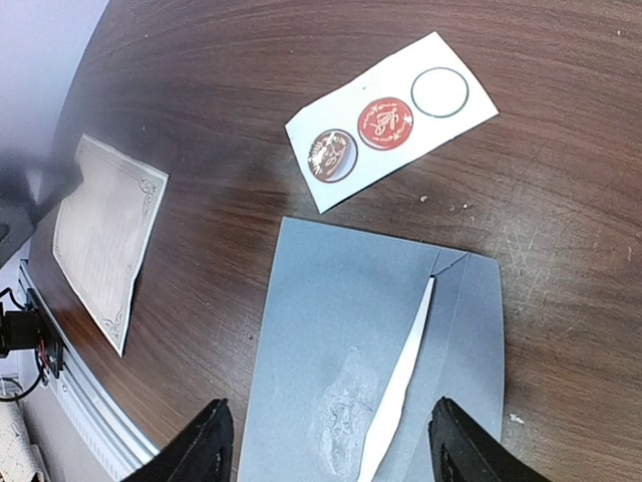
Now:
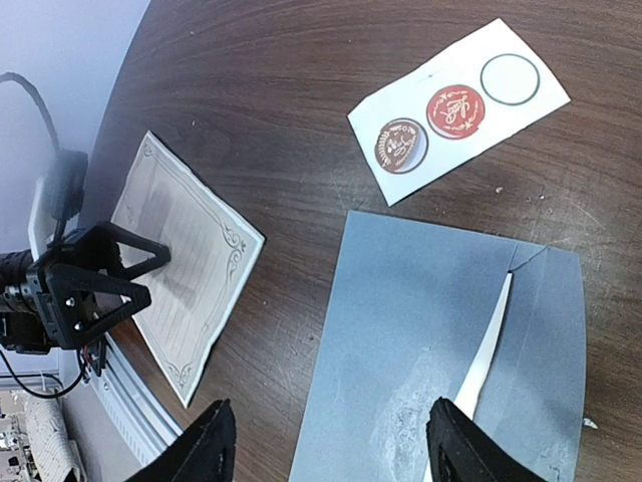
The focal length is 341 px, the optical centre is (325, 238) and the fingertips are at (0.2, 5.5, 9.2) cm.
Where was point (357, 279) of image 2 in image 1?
[291, 282]
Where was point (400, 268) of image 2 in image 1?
[329, 272]
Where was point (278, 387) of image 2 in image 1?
[223, 384]
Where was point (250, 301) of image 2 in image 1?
[194, 302]
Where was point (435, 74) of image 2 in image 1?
[369, 87]
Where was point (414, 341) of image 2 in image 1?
[343, 341]
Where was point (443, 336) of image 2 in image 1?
[370, 336]
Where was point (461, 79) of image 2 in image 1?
[393, 92]
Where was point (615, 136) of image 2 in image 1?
[541, 147]
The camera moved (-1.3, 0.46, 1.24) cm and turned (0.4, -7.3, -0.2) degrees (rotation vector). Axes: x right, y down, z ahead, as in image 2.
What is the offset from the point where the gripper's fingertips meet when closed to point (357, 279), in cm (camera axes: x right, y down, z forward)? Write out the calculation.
Same point in image 1: (291, 282)
Lens distortion: small
Corrected for the turn = (291, 282) rotated by (-0.4, 7.3, 0.2) degrees = (334, 284)
Parallax in x = 334 - 357 = -23 px
Pixels from centre = 334 - 325 = 9 px
Depth = (focal length * move right - pixels from centre * move ahead) / parallax = (341 * (-1.3) - 9 * 1.24) / (-23) = (-443.3 - 11.16) / (-23) = -454.46 / (-23) = 19.8 cm
Right of the camera = (x - centre x) * depth / focal length = (357 - 325) * 19.8 / 341 = 1.9 cm
Down from the camera = (y - centre y) * depth / focal length = (279 - 238) * 19.8 / 341 = 2.4 cm
Offset = (right, down, depth) - fingertips = (1.9, 2.4, 19.8) - (0.2, 5.5, 9.2) = (1.7, -3.1, 10.6) cm
If I closed now, would that point be between the fingertips? no
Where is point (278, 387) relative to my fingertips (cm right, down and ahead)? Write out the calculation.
Same point in image 1: (223, 384)
Lens distortion: too large to triangulate
Depth by eye ≈ 21.6 cm
Right of the camera ≈ -3.2 cm
Down from the camera ≈ 10.1 cm
Offset = (right, down, depth) - fingertips = (-3.2, 10.1, 21.6) - (0.2, 5.5, 9.2) = (-3.4, 4.6, 12.4) cm
If I closed now, would that point be between the fingertips? no
